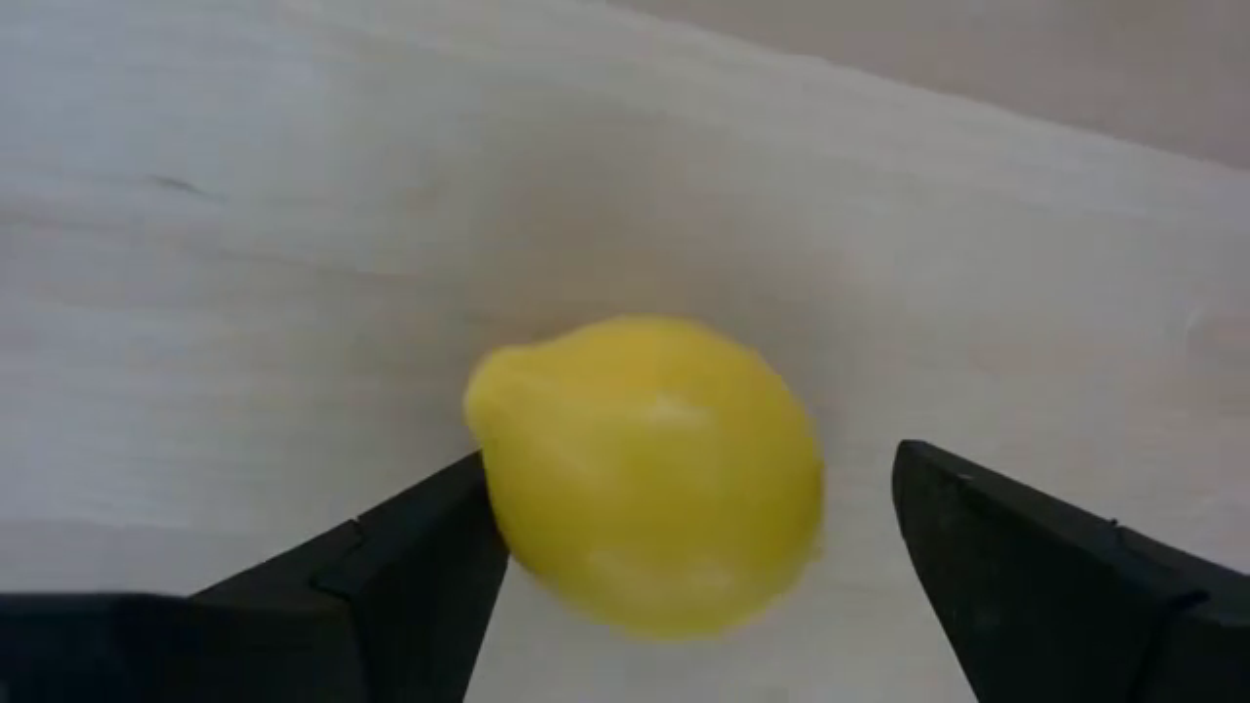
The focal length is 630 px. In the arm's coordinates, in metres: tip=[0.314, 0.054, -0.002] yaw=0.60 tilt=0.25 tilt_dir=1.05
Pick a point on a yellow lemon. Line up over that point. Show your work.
Yellow lemon: at (649, 475)
Going straight down, the gripper lands at: (689, 467)
Error right in the picture: about -0.012 m
Error up in the picture: about 0.009 m
Picture right, in the arm's axes = (cos(yaw), sin(yaw)) = (cos(0.60), sin(0.60)) = (0.825, 0.565)
Picture up, in the arm's axes = (-sin(yaw), cos(yaw)) = (-0.565, 0.825)
Move = error right * picture right + error up * picture up = -0.012 * (0.825, 0.565) + 0.009 * (-0.565, 0.825) = (-0.015, 0.001) m
Target = tip + move = (0.314, 0.054) + (-0.015, 0.001) = (0.299, 0.055) m
Distance to move = sqrt((-0.015)^2 + 0.001^2) = 0.015 m
Already lined up (within 0.02 m)? 0.015 < 0.02, so yes
